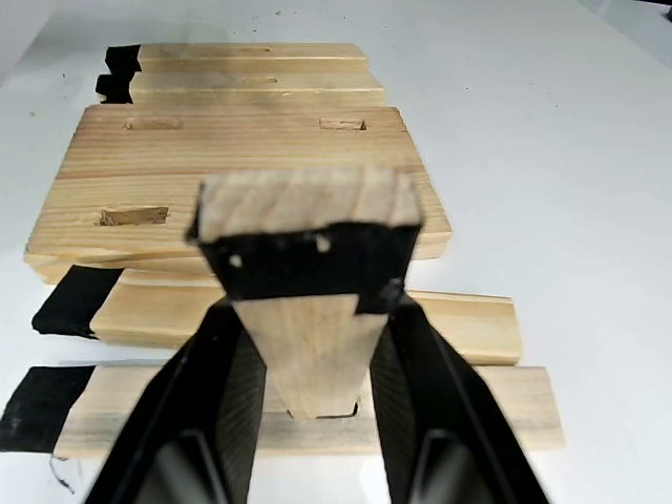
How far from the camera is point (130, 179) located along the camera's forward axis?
0.193m

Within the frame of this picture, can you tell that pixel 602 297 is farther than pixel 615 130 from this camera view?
No

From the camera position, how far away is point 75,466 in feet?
0.429

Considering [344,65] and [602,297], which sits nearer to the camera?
[602,297]

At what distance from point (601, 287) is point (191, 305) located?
241 mm

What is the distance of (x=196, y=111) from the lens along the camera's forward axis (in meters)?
0.236

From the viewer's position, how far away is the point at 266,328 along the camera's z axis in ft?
0.211

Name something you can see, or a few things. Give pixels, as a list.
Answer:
- short crossbar [306, 211]

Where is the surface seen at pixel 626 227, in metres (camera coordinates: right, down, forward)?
(0.217, -0.031, 0.231)

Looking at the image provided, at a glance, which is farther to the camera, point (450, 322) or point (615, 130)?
point (615, 130)

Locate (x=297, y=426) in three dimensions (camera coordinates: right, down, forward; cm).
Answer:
(-1.2, 6.3, 12.9)

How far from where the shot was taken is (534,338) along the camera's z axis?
17.8 centimetres

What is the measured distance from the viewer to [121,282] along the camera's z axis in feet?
0.514

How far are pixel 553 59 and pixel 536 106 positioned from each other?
0.127m

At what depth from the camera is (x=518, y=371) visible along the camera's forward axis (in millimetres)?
149

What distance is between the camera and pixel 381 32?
1.251 ft

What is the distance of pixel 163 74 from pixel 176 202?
0.520 feet

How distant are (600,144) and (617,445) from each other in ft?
0.866
